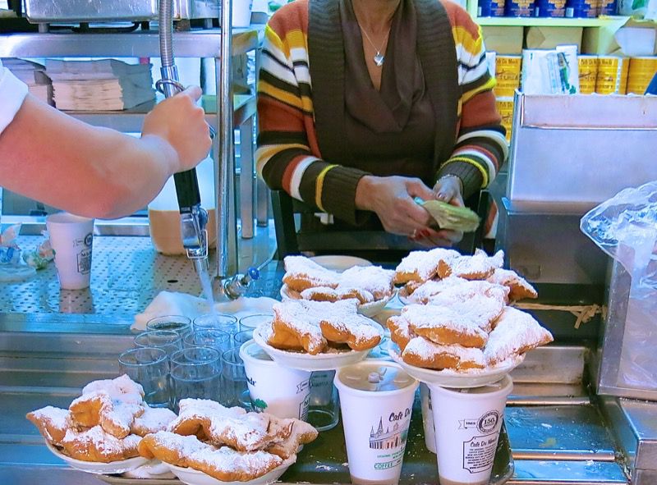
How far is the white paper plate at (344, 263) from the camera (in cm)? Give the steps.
Endpoints: (316, 263), (371, 263)
Actual size ≈ 10.8 cm
Size in pixels = 371 − 316 = 55 px
Focal length ≈ 720 px
Depth = focal length × actual size ÷ size in pixels = 720 × 10.8 ÷ 55 = 141.4 cm
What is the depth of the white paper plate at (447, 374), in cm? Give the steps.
Endpoints: (389, 354), (524, 359)
Actual size ≈ 15.1 cm
Size in pixels = √((524 − 389)² + (359 − 354)²) = 135 px
Depth = focal length × actual size ÷ size in pixels = 720 × 15.1 ÷ 135 = 80.5 cm
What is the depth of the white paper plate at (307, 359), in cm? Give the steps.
Endpoints: (254, 331), (363, 360)
Actual size ≈ 13.4 cm
Size in pixels = √((363 − 254)² + (360 − 331)²) = 113 px
Depth = focal length × actual size ÷ size in pixels = 720 × 13.4 ÷ 113 = 85.4 cm
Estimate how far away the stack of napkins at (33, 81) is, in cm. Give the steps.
Endpoints: (7, 57), (55, 106)
Actual size ≈ 13.4 cm
Size in pixels = √((55 − 7)² + (106 − 57)²) = 69 px
Depth = focal length × actual size ÷ size in pixels = 720 × 13.4 ÷ 69 = 139.8 cm
